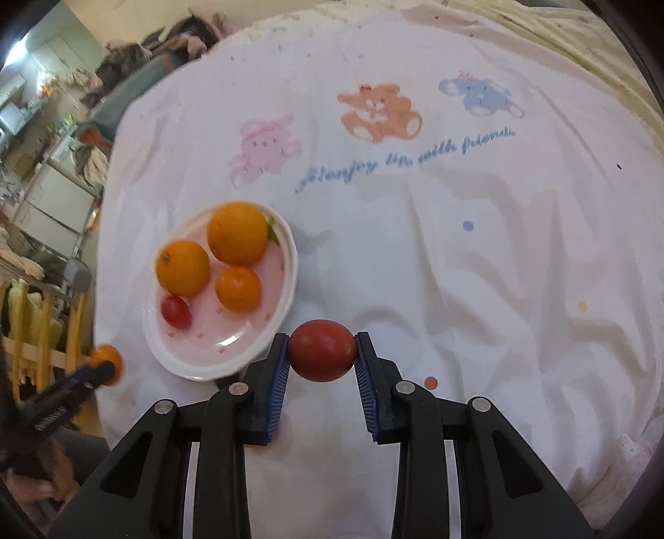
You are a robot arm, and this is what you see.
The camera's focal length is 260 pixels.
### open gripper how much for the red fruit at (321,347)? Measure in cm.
3.0 cm

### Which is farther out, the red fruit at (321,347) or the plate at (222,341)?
the plate

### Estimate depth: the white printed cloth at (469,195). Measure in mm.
200 mm

